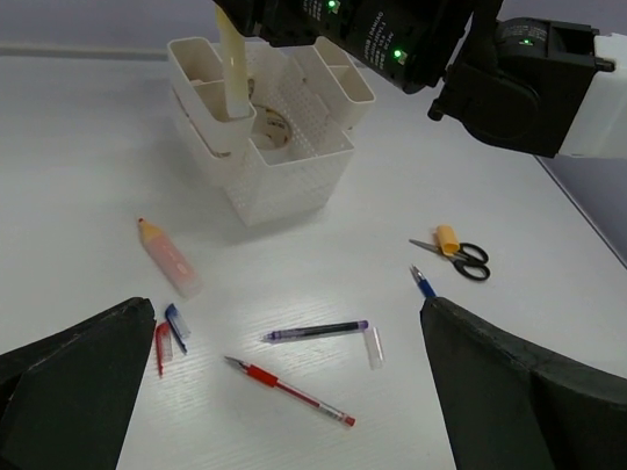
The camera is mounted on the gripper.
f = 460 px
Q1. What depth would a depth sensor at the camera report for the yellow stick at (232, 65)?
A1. 16 inches.

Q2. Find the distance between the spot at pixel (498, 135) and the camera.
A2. 11 inches.

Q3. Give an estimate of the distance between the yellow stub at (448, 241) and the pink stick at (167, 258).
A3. 14 inches.

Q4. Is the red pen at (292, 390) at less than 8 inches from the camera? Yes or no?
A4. No.

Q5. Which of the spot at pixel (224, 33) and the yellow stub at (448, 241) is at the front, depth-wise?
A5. The spot at pixel (224, 33).

